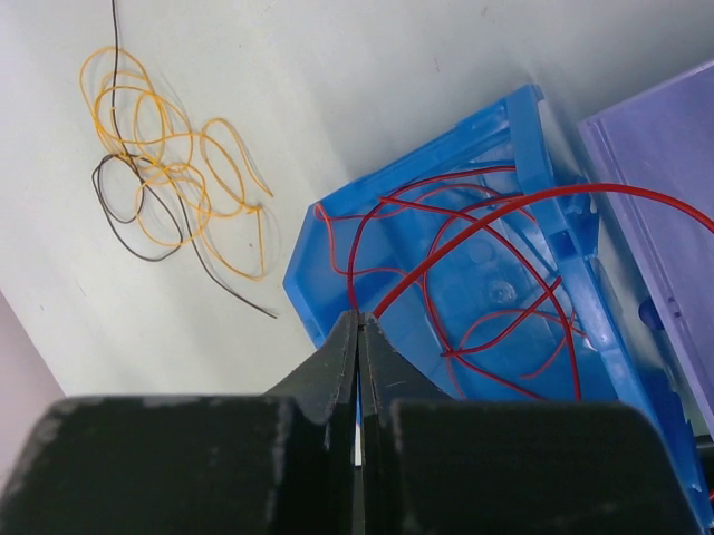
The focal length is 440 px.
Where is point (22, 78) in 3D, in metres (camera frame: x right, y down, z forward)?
(-0.382, -0.216, 0.486)

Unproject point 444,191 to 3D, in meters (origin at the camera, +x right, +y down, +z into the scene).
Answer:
(0.056, -0.054, 0.296)

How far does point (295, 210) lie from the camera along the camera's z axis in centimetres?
36.9

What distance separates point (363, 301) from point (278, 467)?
253 millimetres

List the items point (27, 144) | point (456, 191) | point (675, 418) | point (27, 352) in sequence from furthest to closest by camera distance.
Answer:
point (27, 352) → point (27, 144) → point (456, 191) → point (675, 418)

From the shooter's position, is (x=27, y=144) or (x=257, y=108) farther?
(x=27, y=144)

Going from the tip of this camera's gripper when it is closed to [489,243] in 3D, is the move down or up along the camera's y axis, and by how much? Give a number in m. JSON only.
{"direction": "up", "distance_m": 0.035}

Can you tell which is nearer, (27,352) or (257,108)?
(257,108)

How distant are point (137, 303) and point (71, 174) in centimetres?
16.8

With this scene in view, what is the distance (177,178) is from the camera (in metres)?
0.422

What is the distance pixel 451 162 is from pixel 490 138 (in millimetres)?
26

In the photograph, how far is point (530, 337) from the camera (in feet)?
1.001

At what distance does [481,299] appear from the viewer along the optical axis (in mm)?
313

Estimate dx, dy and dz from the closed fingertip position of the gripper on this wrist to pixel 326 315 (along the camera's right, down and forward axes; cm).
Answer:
(-2.0, 1.0, 10.7)

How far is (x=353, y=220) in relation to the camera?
292 millimetres

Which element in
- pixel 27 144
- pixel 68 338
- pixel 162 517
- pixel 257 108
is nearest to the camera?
pixel 162 517

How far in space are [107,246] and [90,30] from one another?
0.768 ft

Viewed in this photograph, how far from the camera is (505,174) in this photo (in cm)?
27.3

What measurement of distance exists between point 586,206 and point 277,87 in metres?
0.249

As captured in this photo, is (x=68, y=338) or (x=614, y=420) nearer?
(x=614, y=420)

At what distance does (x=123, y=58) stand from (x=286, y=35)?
189 mm

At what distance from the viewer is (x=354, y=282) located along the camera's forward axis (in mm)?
284

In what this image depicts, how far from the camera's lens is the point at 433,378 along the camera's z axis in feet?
1.069

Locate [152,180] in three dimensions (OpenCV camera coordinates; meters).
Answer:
(-0.213, -0.092, 0.441)

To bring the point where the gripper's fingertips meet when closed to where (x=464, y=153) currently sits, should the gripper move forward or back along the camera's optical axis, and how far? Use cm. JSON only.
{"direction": "forward", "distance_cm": 8.9}

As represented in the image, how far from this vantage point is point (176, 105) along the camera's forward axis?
39.0cm

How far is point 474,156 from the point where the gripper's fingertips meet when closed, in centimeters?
14.4
